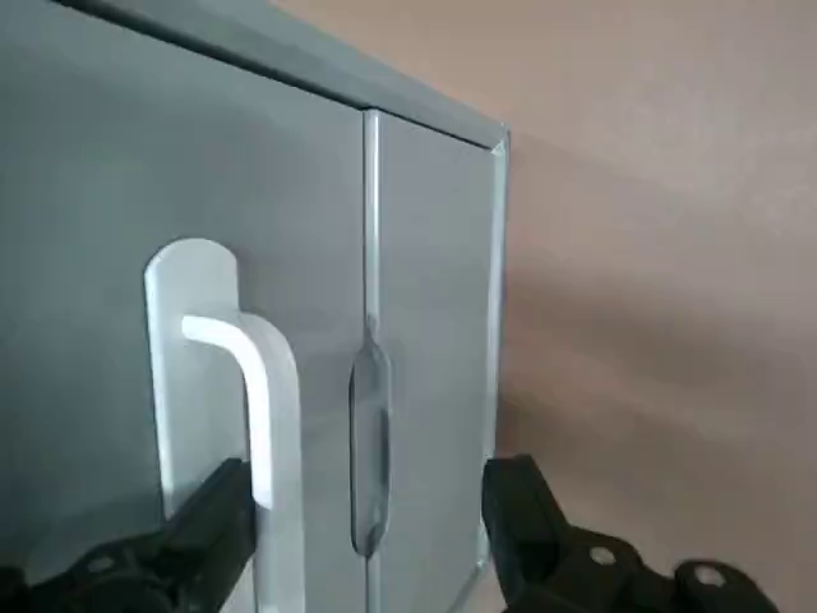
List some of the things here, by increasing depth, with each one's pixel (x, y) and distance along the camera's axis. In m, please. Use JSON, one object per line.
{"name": "white door handle", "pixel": [224, 376], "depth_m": 0.150}
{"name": "gray metal cabinet", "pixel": [345, 192], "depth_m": 0.200}

